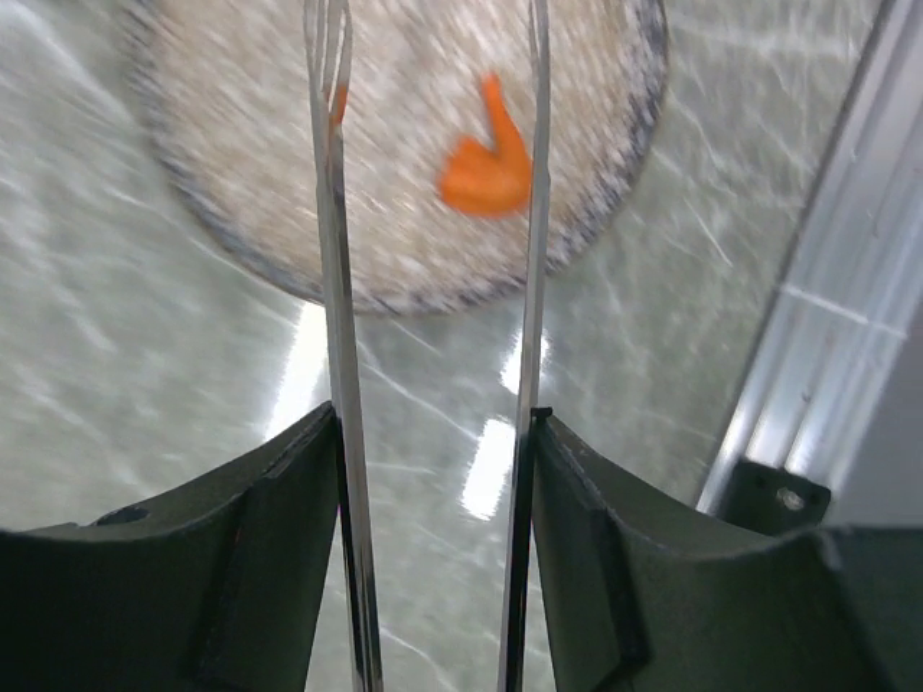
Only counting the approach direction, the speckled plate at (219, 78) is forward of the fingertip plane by 8.3 inches.
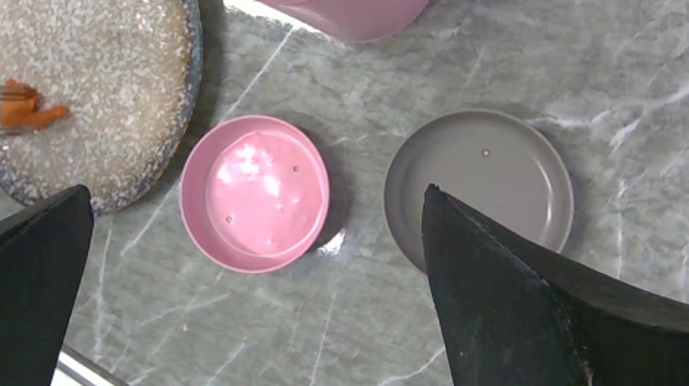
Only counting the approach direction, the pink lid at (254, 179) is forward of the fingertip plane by 6.6 inches.
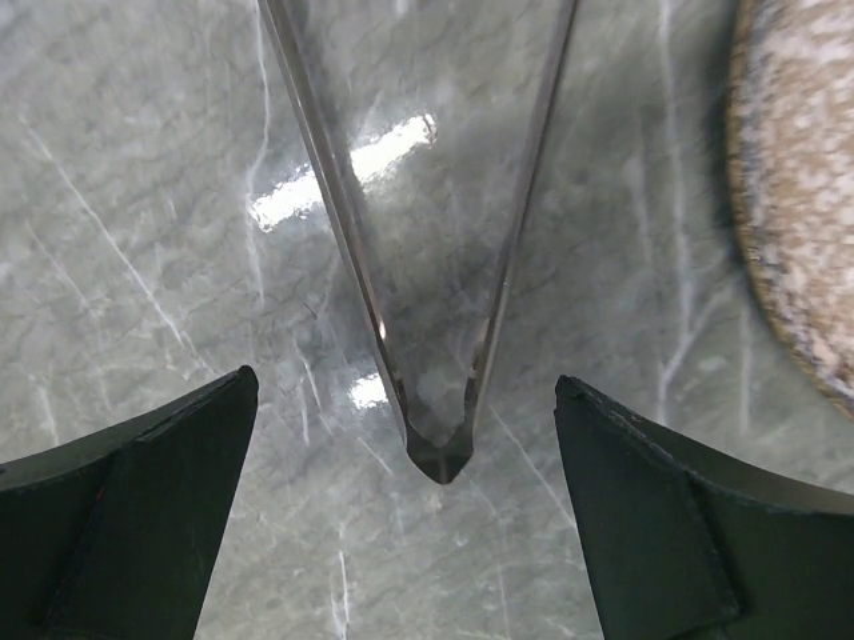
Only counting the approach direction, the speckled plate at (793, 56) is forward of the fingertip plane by 2.7 inches.
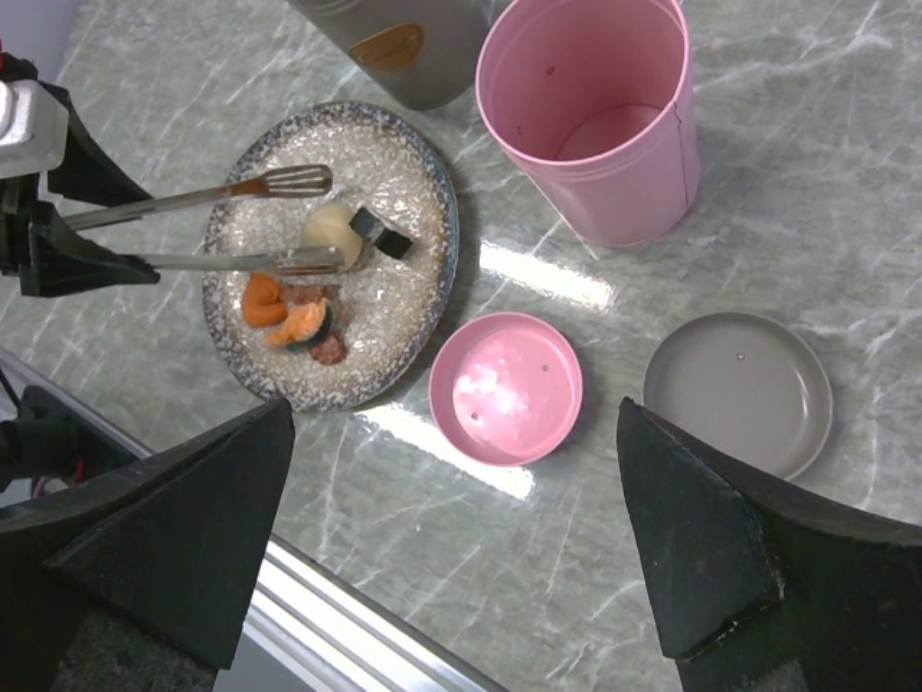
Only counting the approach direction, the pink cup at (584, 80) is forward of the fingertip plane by 11.5 inches.
